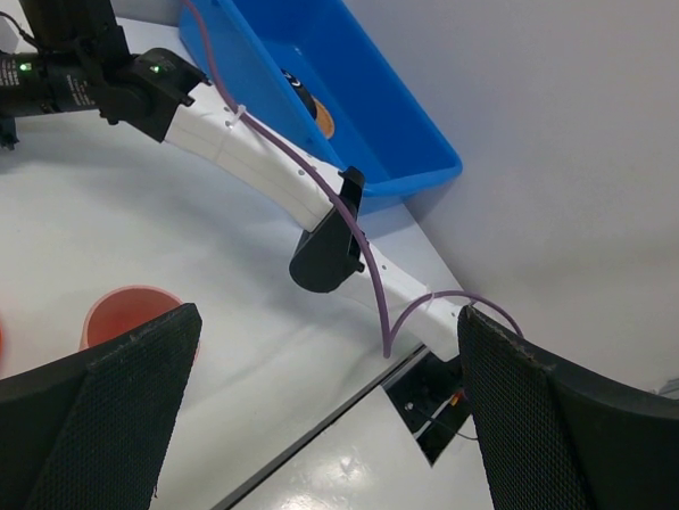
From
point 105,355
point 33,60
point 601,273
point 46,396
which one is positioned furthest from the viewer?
point 601,273

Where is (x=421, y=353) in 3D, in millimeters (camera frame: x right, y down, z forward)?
(133, 160, 722)

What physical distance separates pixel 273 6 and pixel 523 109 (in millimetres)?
523

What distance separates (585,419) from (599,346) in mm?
865

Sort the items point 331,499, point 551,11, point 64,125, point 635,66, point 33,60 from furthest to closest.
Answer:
point 551,11 > point 635,66 > point 64,125 > point 331,499 > point 33,60

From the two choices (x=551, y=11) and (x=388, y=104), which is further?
(x=388, y=104)

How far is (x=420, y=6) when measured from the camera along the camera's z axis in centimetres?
84.8

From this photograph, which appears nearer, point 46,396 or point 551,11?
point 46,396

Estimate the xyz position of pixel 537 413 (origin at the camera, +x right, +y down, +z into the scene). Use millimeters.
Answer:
(38, 30, 84)

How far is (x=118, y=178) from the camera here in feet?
1.815

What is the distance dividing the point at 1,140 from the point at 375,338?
0.515m

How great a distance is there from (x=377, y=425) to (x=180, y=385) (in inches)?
19.74

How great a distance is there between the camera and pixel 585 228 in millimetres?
769

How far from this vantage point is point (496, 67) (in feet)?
2.603

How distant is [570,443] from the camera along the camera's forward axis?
0.072 m

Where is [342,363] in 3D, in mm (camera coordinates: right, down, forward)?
(5, 150, 614)

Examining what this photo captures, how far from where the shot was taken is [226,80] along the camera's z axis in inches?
28.23

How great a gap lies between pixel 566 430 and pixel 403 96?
2.914ft

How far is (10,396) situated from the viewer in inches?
2.83

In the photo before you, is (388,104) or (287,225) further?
(388,104)

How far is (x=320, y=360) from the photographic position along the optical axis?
1.947 ft

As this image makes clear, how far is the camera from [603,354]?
801mm

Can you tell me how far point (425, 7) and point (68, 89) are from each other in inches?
26.29
